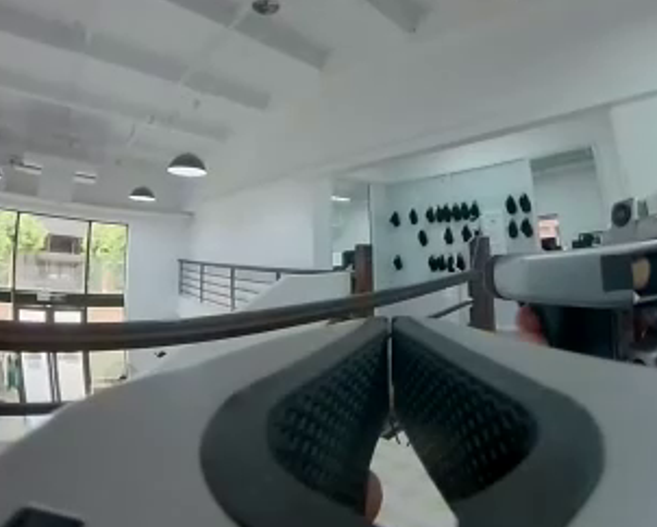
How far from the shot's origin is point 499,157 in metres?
4.081

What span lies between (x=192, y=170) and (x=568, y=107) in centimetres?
435.8

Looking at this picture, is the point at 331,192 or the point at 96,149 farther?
the point at 96,149

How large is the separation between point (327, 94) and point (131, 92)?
3.201m

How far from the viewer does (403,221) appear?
18.053ft

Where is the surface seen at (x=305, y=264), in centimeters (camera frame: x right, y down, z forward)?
(-32.3, 2.0, 477.7)

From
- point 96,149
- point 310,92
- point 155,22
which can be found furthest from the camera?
point 96,149

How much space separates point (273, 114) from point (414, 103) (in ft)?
8.990

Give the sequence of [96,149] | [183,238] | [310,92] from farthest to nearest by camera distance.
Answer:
[183,238] → [96,149] → [310,92]

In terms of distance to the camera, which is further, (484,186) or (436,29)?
(484,186)

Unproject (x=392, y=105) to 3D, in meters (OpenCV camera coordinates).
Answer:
(0.664, -1.672, 3.185)

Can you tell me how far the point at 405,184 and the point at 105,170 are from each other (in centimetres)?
631.6

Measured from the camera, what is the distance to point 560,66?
1872 millimetres

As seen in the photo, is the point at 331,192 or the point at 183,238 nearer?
the point at 331,192

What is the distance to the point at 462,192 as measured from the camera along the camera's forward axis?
15.207ft

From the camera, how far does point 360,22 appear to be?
2.946 meters

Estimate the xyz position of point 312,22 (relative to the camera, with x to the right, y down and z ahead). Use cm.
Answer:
(-27.7, -262.8, 303.3)

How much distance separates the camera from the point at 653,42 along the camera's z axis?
130.2 cm

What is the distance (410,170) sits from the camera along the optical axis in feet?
15.875

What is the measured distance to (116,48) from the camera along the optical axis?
342.9cm

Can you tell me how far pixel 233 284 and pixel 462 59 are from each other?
512.8 cm

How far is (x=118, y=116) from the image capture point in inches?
188.24

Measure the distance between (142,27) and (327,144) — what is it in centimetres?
273.7
